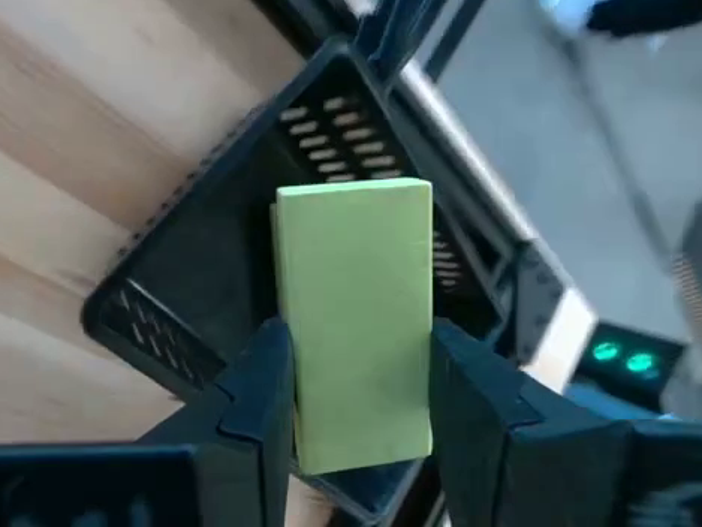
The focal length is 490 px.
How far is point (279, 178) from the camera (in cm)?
20.3
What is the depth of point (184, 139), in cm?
18.0
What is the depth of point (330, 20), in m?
0.186
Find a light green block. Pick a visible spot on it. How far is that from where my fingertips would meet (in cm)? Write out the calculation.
Where the fingertips would meet: at (355, 342), depth ≈ 10.9 cm
Light green block: at (353, 226), depth ≈ 9.6 cm
Ahead = object depth − fingertip depth = 9.6 − 10.9 = -1.3 cm
Right of the fingertips ≈ -0.1 cm
Down from the fingertips ≈ -2.5 cm
Total distance = √(ahead² + right² + down²) = √((-1.3)² + (-0.1)² + (-2.5)²) = 2.8 cm
